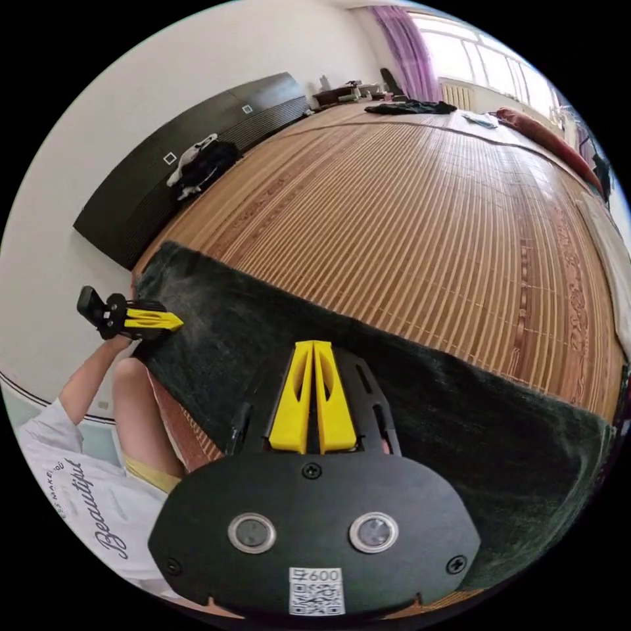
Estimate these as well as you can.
In terms of distance from the camera, does the spot at pixel (378,300) exceed the spot at pixel (181,198)? Answer yes or no.
no
In terms of distance from the camera, does the spot at pixel (265,330) exceed the spot at pixel (244,275)? Answer yes or no.
no
In terms of distance from the camera, does the spot at pixel (401,353) exceed the spot at pixel (217,315)? Answer yes or no.
no
Depth reading at the spot at pixel (228,170) (m)?
0.804m
How far would I have to move to get from the spot at pixel (217,315) to the spot at pixel (228,170) in a straight line (m)?
1.086m
In the actual world, the spot at pixel (265,330) is how far from the spot at pixel (378,300) (m)?
0.155m
